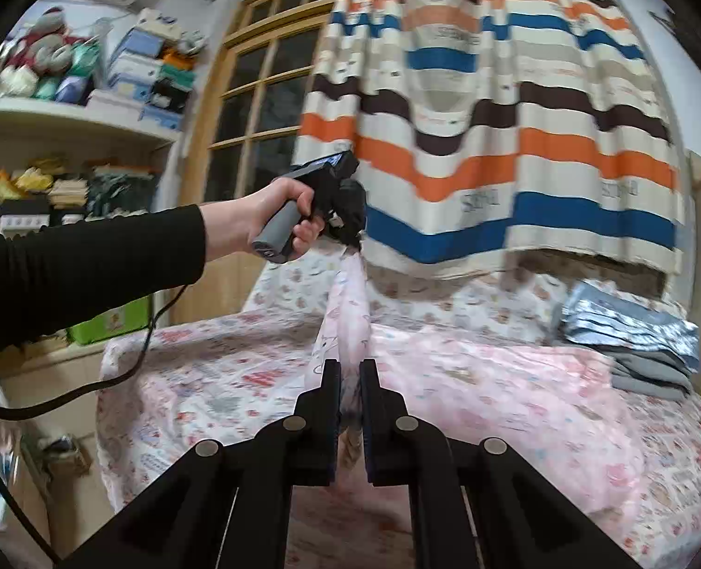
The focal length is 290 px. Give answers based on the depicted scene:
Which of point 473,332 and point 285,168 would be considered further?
point 285,168

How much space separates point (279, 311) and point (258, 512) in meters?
0.53

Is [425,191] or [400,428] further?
[425,191]

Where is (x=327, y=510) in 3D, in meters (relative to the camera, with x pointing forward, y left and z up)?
(0.127, 0.013, -0.130)

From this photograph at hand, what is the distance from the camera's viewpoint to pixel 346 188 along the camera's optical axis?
334 millimetres

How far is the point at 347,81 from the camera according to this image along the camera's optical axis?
0.59 meters

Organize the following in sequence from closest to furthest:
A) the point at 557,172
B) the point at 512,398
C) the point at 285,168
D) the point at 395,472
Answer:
the point at 395,472 → the point at 512,398 → the point at 557,172 → the point at 285,168

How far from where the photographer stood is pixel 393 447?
2.77 inches

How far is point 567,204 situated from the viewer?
427 millimetres

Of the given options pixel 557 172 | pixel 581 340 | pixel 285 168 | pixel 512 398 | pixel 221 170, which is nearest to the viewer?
pixel 512 398

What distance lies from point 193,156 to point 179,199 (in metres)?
0.23

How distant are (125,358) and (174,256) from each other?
14.7 cm

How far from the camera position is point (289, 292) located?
76.3 centimetres

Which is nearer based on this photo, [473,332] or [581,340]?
[581,340]

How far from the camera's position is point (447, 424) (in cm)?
20.0

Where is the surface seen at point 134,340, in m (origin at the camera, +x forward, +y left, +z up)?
(0.291, 0.282, -0.071)

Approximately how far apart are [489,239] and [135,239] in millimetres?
597

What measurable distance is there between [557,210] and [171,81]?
1.47 metres

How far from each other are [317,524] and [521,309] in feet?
1.87

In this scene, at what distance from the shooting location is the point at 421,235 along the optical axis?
0.54m

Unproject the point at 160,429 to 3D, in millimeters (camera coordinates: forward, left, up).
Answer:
(195, 174, -131)

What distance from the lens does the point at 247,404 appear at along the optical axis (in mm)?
224

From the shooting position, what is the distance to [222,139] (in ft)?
3.65
